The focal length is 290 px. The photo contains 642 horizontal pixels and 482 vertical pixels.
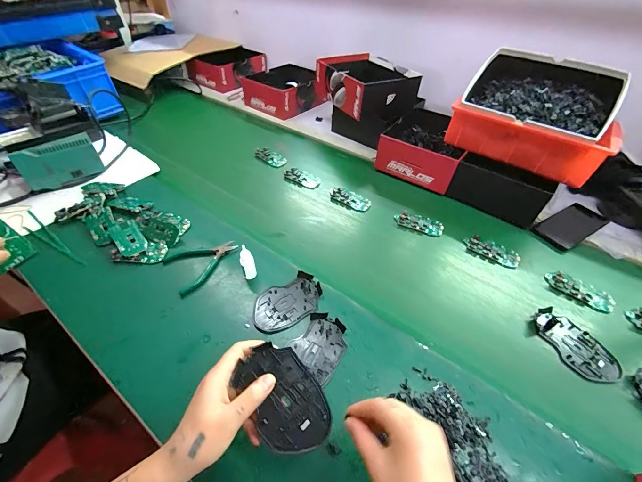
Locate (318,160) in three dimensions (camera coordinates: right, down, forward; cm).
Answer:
(-0.7, -22.4, 80.4)

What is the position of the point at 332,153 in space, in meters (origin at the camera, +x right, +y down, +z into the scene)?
(0.031, -0.247, 0.814)

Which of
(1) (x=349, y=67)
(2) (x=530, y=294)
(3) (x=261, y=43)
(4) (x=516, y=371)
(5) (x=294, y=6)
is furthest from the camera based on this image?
(3) (x=261, y=43)

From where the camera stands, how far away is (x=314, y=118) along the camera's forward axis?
951 mm

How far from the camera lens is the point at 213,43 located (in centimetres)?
118.0

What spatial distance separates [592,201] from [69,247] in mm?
1132

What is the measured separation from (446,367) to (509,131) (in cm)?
47.2

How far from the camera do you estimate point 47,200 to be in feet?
2.041

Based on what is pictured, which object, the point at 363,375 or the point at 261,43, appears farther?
the point at 261,43

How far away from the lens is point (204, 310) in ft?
1.494

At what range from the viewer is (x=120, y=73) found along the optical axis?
3.280 feet

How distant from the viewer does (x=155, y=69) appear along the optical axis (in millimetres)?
995

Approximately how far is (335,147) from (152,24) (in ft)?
3.940

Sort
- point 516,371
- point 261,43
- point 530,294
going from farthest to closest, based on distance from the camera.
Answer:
point 261,43
point 530,294
point 516,371

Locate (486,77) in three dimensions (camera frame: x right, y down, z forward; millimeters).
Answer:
(376, -371, 656)

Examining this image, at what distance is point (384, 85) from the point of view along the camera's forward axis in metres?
0.710

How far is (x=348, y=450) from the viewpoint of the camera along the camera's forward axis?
0.344 meters

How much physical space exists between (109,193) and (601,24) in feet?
3.809

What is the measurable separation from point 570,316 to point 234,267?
57.1 centimetres

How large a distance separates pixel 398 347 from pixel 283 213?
35.6cm

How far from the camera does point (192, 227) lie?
58.0 cm

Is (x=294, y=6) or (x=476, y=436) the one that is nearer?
(x=476, y=436)

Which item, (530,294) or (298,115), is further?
(298,115)
